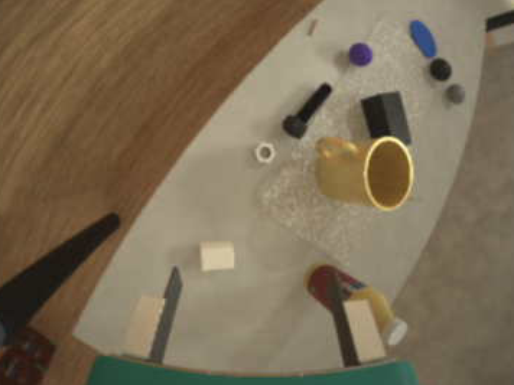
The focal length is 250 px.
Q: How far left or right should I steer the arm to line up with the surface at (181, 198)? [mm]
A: Best guess: 99 mm to the left.
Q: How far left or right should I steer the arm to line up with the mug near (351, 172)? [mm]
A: Best guess: 114 mm to the right.
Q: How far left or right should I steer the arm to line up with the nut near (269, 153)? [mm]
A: Best guess: 17 mm to the right.
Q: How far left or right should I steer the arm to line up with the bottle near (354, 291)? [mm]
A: Best guess: 124 mm to the right.
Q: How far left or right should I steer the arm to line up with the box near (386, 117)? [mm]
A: Best guess: 202 mm to the right.
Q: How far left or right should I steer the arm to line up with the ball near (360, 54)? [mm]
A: Best guess: 167 mm to the right.
